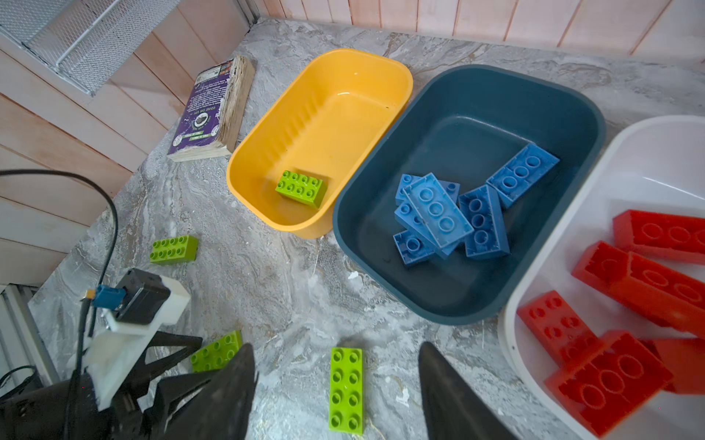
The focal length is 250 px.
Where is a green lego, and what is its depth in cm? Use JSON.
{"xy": [211, 358], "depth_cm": 28.5}
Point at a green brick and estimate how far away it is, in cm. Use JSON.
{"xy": [346, 419], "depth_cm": 21.9}
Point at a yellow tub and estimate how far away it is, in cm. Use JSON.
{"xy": [329, 118], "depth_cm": 38.7}
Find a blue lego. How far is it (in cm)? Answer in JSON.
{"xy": [532, 162], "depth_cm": 25.8}
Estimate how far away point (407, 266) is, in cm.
26.8
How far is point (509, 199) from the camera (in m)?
0.246
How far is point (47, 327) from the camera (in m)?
0.394
